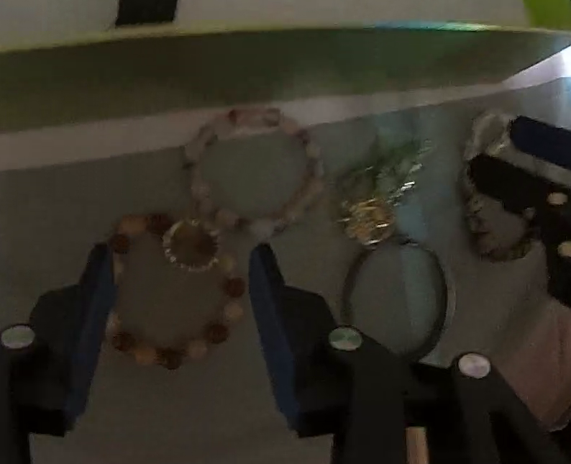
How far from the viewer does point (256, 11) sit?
18.0 centimetres

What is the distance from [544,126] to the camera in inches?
7.33

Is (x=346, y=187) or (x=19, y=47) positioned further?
(x=346, y=187)

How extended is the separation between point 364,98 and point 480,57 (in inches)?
2.34

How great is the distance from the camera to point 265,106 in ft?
0.592

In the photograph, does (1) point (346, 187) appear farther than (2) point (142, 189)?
Yes

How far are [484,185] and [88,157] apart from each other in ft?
0.546

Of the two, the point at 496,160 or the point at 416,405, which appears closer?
the point at 416,405

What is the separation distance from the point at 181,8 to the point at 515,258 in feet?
0.735

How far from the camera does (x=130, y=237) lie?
15.8 cm

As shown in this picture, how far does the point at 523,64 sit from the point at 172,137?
187mm

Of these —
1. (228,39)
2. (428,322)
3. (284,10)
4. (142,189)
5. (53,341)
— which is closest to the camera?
(53,341)

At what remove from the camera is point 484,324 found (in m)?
0.227

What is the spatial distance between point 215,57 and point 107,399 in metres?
0.130

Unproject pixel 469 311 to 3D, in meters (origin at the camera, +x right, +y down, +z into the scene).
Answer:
(0.100, 0.045, 0.222)

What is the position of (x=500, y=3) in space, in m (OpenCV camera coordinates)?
(0.138, -0.125, 0.220)

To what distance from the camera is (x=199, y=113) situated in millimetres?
169

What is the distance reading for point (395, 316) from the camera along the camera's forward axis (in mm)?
203

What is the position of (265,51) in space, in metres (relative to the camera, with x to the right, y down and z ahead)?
(-0.004, -0.051, 0.119)

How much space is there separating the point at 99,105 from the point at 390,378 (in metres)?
0.122

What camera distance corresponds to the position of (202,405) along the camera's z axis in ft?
0.547

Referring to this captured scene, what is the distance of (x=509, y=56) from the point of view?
0.182m

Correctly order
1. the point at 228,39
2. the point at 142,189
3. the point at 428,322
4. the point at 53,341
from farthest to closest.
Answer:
the point at 428,322, the point at 142,189, the point at 228,39, the point at 53,341
